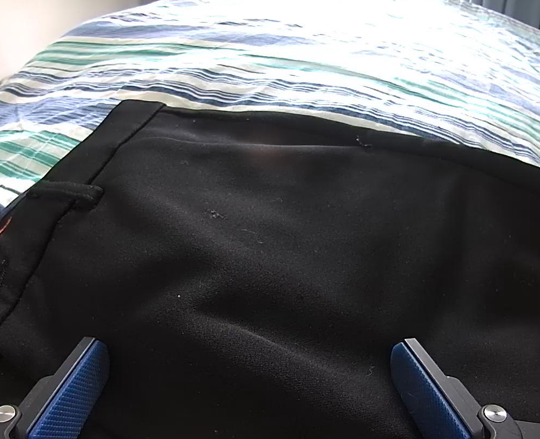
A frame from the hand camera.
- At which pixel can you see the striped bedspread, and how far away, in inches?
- x=280, y=51, 12.0 inches
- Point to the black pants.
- x=307, y=241
